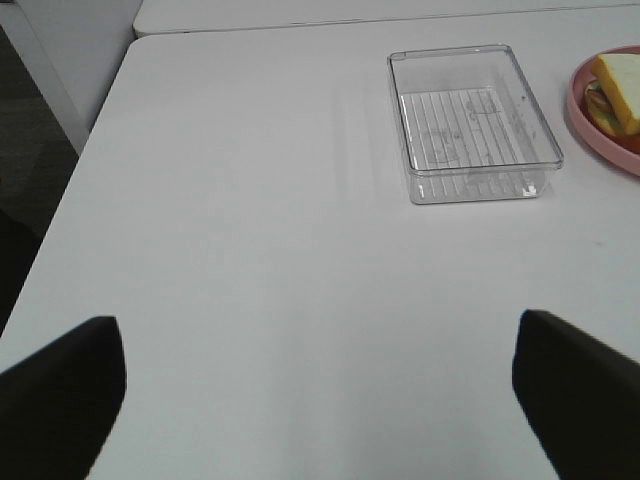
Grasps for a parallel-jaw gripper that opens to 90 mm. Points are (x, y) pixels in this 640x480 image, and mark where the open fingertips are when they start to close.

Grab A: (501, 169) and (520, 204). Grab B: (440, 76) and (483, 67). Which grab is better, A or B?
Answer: A

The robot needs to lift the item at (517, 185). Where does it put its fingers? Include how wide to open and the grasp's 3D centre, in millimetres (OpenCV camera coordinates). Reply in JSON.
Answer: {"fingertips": [[380, 142], [420, 136]], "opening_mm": 42, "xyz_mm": [85, -81, 509]}

